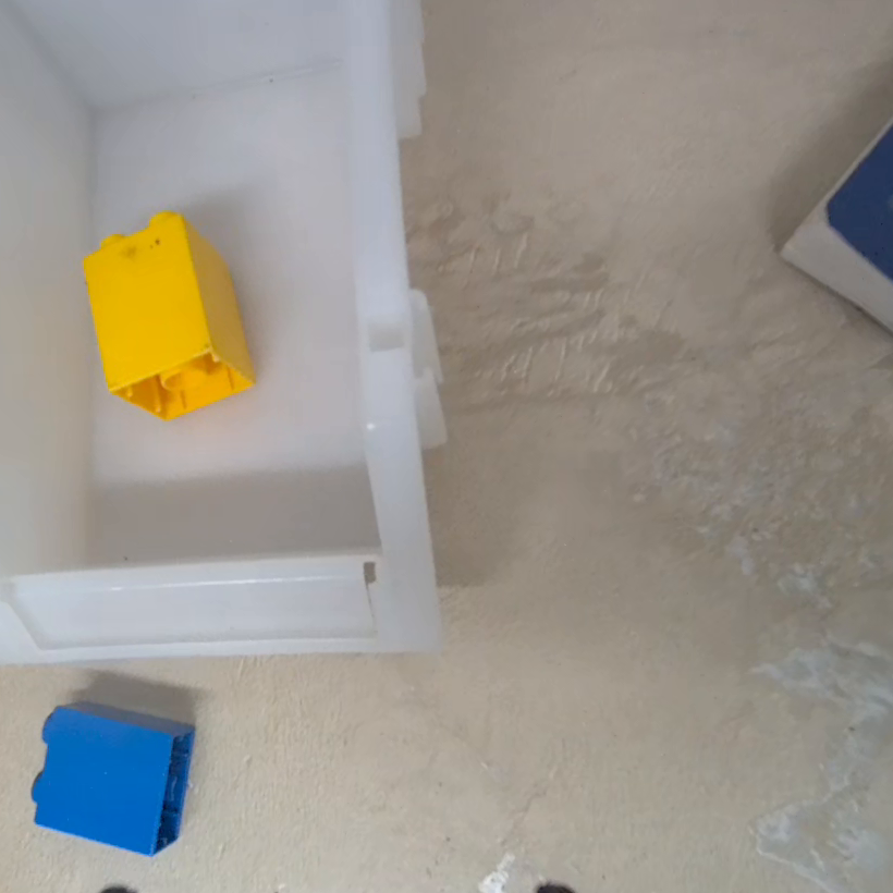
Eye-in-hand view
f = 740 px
### Is the blue lego at (111, 786) narrow enough for a parallel gripper with a 1in stroke?
[a] Yes
[b] No
b

### Toward which side of the image, left or right, must the blue lego at (111, 786) move to be horizontally centred?
[a] right
[b] left
a

